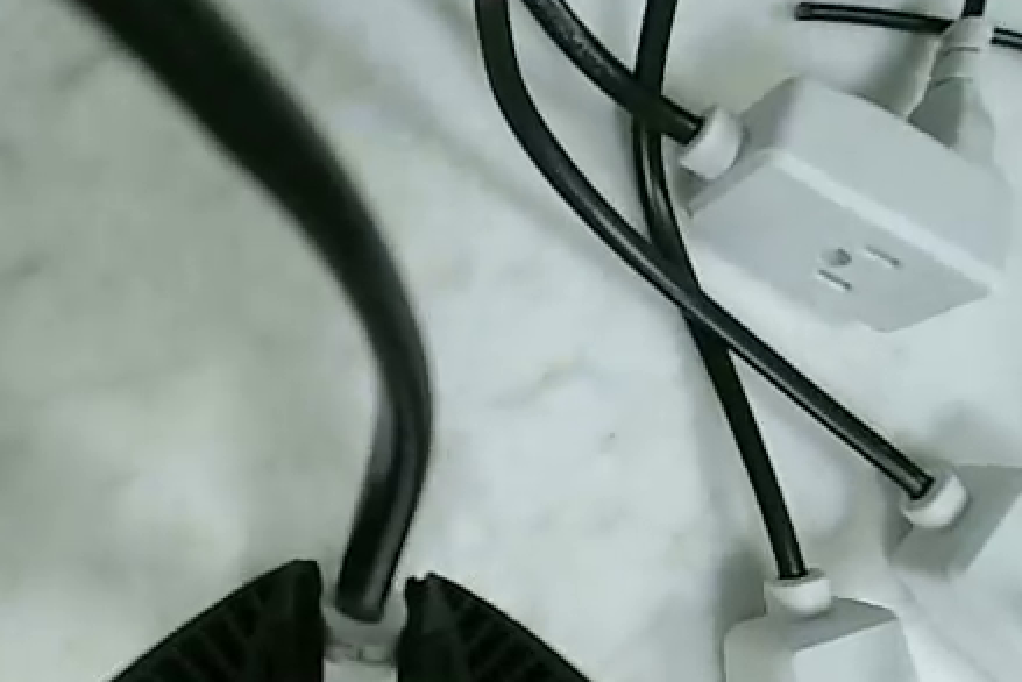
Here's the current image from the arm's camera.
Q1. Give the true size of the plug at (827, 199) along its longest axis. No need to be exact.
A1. 0.05 m

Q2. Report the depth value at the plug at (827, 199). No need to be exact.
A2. 0.17 m

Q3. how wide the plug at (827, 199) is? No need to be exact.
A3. 0.03 m

